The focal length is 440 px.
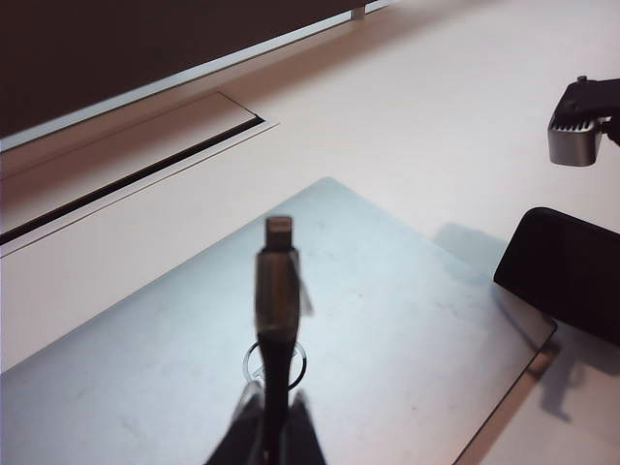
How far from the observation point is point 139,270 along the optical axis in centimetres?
36.1

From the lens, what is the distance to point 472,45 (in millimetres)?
676

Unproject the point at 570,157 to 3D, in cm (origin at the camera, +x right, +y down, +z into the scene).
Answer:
(14.7, -4.5, 25.8)

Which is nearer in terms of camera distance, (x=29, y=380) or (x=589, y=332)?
(x=29, y=380)

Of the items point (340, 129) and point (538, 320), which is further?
point (340, 129)

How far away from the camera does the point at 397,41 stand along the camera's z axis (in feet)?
2.25

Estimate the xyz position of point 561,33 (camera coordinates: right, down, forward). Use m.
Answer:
(0.393, -0.324, 0.713)

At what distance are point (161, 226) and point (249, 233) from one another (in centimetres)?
9.1

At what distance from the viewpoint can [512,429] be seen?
0.900 feet

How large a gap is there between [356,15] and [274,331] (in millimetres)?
760

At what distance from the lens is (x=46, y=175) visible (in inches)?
17.49

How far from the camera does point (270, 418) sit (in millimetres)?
92

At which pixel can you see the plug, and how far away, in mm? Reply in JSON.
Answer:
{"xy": [278, 230], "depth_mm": 94}

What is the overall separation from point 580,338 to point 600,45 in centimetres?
57.5

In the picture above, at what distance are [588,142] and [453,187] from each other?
0.627 ft

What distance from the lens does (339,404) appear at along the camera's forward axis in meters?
0.27

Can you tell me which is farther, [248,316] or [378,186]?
[378,186]

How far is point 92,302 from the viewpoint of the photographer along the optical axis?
1.110ft
